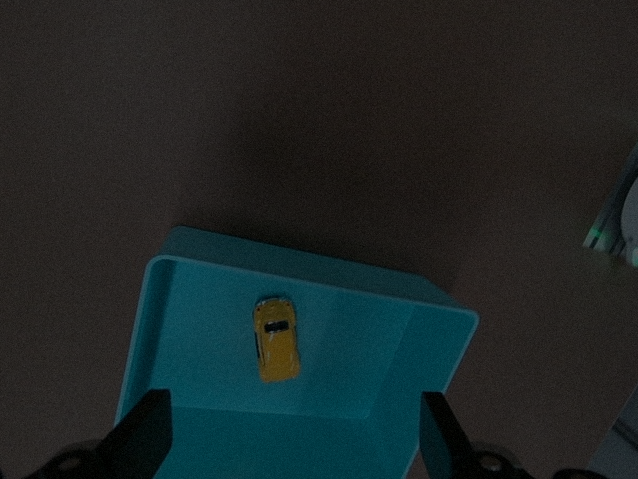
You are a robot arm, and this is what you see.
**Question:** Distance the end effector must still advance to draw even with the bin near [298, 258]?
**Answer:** 26.5 cm

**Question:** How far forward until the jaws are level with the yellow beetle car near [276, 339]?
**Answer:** 29.0 cm

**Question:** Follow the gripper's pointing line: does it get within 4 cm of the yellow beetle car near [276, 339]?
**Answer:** no

